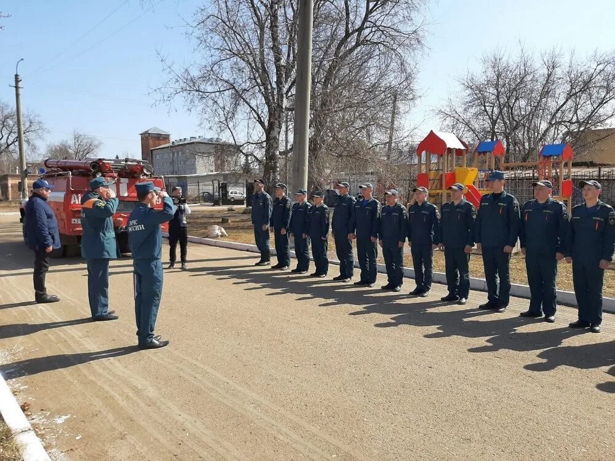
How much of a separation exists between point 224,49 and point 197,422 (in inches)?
665

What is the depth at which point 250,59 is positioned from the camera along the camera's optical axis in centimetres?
1802

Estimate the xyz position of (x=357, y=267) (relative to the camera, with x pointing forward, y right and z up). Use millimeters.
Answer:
(10961, 1144, -835)

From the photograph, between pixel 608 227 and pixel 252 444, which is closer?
pixel 252 444

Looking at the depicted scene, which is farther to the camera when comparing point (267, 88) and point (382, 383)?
point (267, 88)

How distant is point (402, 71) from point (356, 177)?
484 centimetres

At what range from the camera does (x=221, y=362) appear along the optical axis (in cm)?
487

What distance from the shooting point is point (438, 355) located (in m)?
5.02

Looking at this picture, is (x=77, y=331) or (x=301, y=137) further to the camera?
(x=301, y=137)

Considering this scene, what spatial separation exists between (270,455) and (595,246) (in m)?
4.72

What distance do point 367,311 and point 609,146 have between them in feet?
163

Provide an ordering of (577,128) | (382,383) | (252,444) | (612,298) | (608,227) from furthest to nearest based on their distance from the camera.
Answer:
1. (577,128)
2. (612,298)
3. (608,227)
4. (382,383)
5. (252,444)

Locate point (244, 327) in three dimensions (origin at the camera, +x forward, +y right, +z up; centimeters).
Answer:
(608, -80, -123)

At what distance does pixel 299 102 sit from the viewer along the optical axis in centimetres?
1240

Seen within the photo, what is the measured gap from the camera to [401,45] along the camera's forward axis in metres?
20.9

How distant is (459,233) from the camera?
24.1 ft

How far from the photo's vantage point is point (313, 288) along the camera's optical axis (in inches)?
334

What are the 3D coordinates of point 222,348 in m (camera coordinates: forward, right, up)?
(5.31, -0.94, -1.30)

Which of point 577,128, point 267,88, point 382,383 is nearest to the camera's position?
point 382,383

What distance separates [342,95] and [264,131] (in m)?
3.38

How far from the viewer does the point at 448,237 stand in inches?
293

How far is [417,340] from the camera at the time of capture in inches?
218

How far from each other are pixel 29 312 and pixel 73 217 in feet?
15.8
